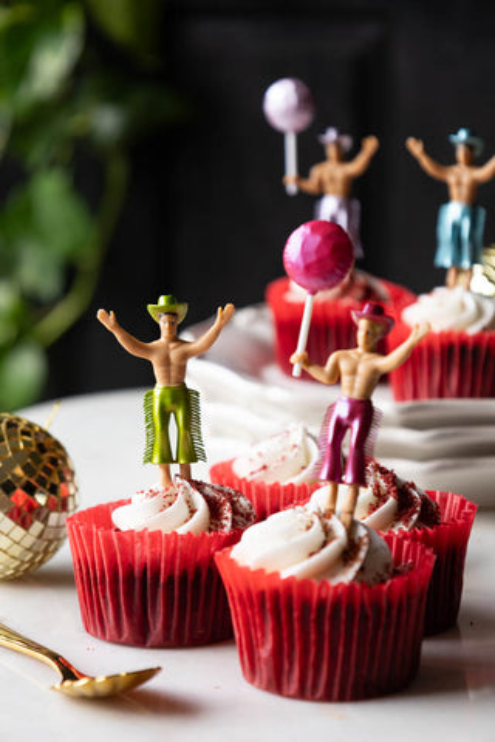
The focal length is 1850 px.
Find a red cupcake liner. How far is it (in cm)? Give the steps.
Location: (330, 628)
Endpoints: (234, 633), (423, 623)
Size in the image = √((423 - 234)² + (633 - 623)²) = 189 px
Actual size ≈ 6.2 cm
Depth = focal length · actual size / size in the image = 1850 · 6.2 / 189 = 60.7 cm
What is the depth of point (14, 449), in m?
0.698
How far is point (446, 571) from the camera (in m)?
0.673
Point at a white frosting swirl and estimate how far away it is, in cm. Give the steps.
Location: (314, 547)
Endpoints: (242, 538), (390, 558)
Size in the image = √((390 - 242)² + (558 - 538)²) = 149 px
Actual size ≈ 4.9 cm
Depth = focal length · actual size / size in the image = 1850 · 4.9 / 149 = 60.8 cm
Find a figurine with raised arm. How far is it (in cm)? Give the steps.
Location: (356, 401)
Endpoints: (331, 512), (376, 303)
Size in the image = √((376 - 331)² + (512 - 303)²) = 214 px
Actual size ≈ 7.1 cm
Depth = focal length · actual size / size in the image = 1850 · 7.1 / 214 = 61.4 cm
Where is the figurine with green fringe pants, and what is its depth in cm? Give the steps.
Location: (170, 384)
Endpoints: (166, 296), (170, 481)
Size in the image = √((170 - 166)² + (481 - 296)²) = 185 px
Actual size ≈ 6.6 cm
Depth = focal length · actual size / size in the image = 1850 · 6.6 / 185 = 66.0 cm
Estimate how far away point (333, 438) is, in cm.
61.3
